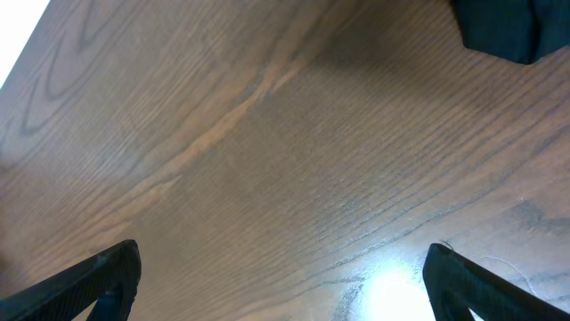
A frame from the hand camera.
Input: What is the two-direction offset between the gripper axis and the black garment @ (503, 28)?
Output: right by 5.6 in, then up by 2.8 in
